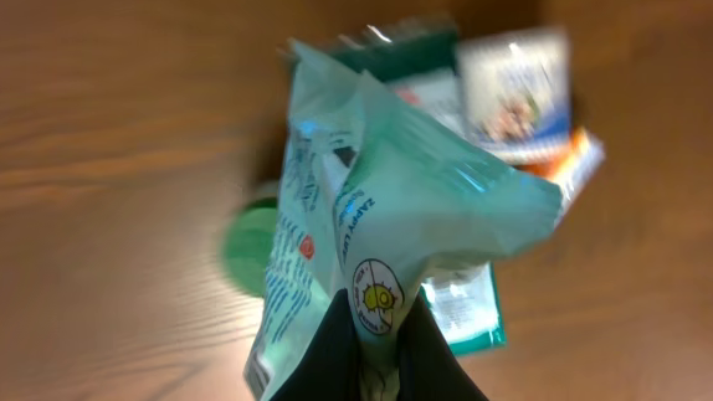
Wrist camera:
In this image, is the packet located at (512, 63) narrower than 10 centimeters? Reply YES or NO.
YES
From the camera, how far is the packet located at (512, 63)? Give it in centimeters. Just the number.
29.1
